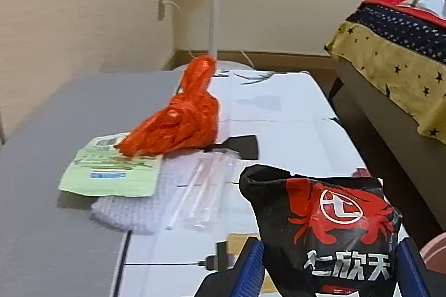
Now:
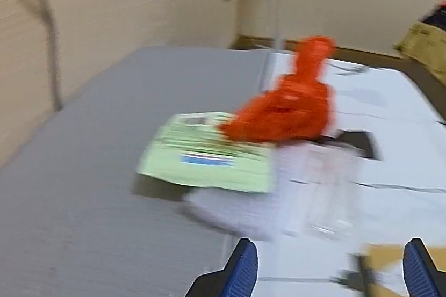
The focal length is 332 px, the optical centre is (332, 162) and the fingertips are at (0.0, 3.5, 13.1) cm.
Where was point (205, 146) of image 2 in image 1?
[109, 163]
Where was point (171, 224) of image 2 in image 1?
[85, 229]
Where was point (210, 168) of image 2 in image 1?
[110, 181]
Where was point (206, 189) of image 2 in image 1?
[107, 197]
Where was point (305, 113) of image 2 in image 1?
[189, 126]
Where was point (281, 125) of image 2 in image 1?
[169, 139]
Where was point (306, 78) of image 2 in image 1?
[191, 95]
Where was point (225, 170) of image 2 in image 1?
[121, 181]
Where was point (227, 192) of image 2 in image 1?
[122, 199]
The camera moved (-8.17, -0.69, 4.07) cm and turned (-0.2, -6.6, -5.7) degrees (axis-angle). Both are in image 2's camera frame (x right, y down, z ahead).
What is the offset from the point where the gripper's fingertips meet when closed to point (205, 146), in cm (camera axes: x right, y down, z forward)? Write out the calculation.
In image 1: (109, 163)
Lens distortion: too large to triangulate
Depth by eye ≈ 24.5 cm
Right of the camera ≈ -9.9 cm
Down from the camera ≈ -1.2 cm
From the fingertips = (right, down, depth) − fingertips = (-9.9, -1.2, 24.5) − (0.0, 3.5, 13.1) = (-9.9, -4.7, 11.4) cm
Is that point where the fingertips would close? no
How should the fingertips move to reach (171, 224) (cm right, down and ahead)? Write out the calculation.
In image 1: (85, 229)
Lens distortion: too large to triangulate
Depth by eye ≈ 20.6 cm
Right of the camera ≈ -11.1 cm
Down from the camera ≈ 4.3 cm
From the fingertips = (right, down, depth) − fingertips = (-11.1, 4.3, 20.6) − (0.0, 3.5, 13.1) = (-11.1, 0.8, 7.5) cm
Is that point where the fingertips would close? no
